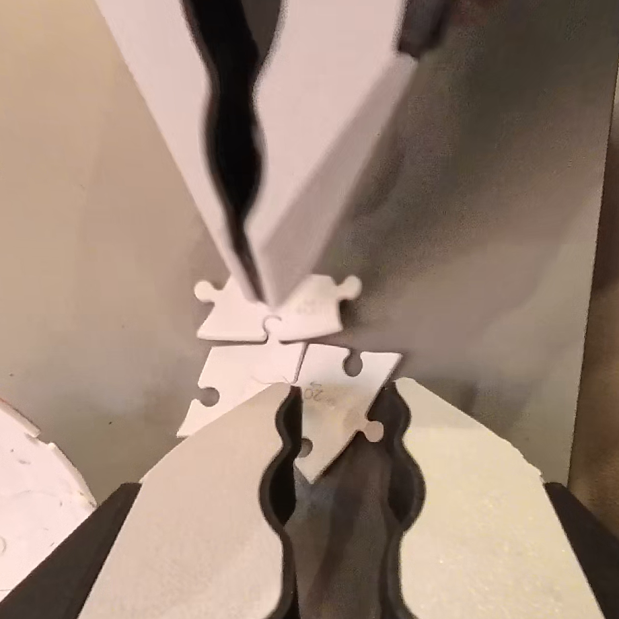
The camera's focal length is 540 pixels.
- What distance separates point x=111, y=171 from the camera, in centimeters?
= 17.8
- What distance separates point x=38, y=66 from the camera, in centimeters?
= 19.1
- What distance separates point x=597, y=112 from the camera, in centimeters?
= 15.1
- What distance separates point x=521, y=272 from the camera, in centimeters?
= 14.4
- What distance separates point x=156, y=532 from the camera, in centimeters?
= 7.9
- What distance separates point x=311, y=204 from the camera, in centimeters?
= 10.9
